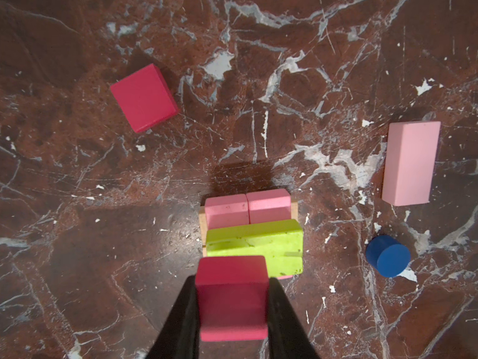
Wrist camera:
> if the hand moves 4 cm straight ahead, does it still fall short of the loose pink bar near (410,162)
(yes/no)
yes
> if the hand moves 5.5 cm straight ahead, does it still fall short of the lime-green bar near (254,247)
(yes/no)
no
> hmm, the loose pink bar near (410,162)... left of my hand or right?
right
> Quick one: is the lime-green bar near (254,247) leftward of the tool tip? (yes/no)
no
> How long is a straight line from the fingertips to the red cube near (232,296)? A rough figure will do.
1 cm
